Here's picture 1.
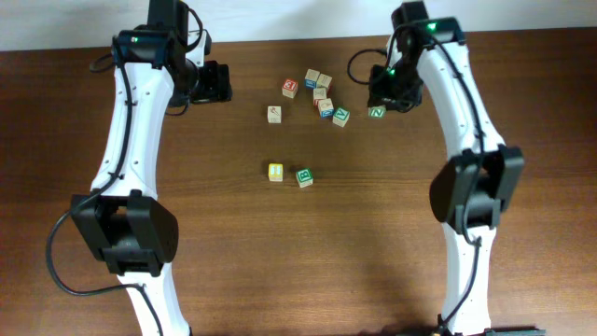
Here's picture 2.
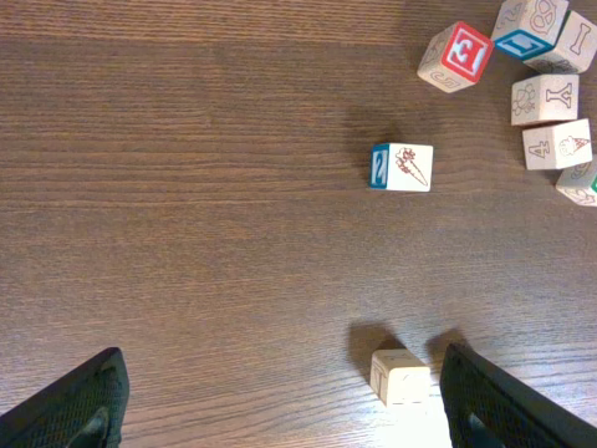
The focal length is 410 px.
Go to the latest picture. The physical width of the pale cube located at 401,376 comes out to 2 inches.
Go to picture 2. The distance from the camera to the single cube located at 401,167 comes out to 10 inches.
